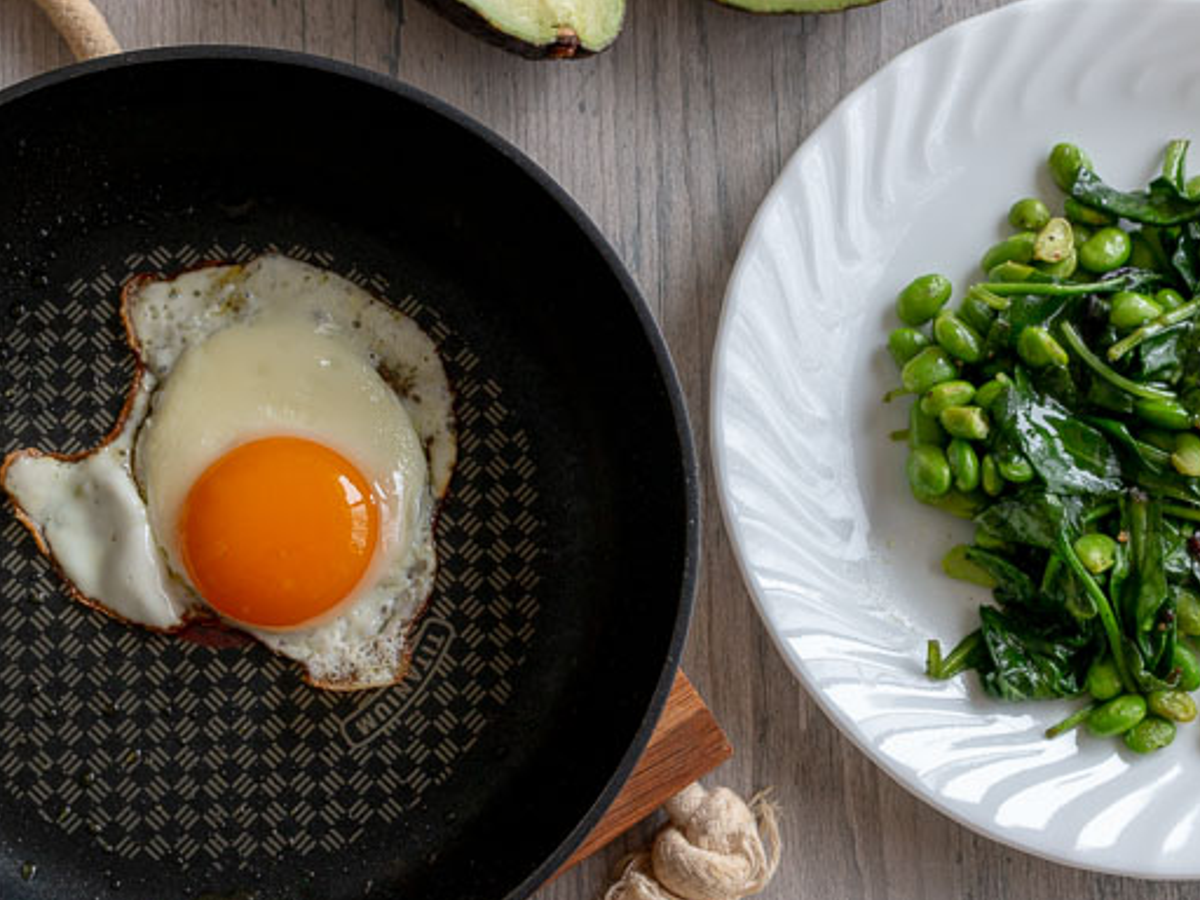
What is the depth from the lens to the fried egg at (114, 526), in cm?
42.5
